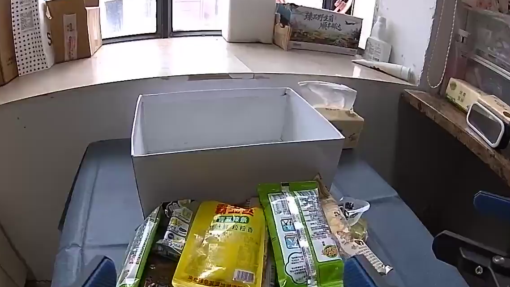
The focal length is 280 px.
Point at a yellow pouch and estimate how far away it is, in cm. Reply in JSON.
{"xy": [220, 264], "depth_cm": 27.4}
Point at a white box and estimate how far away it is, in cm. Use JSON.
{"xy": [245, 155], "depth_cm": 33.9}
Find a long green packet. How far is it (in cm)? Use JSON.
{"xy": [310, 266], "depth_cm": 25.9}
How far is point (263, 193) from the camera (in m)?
0.34
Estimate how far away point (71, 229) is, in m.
0.36
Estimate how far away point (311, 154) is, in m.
0.36
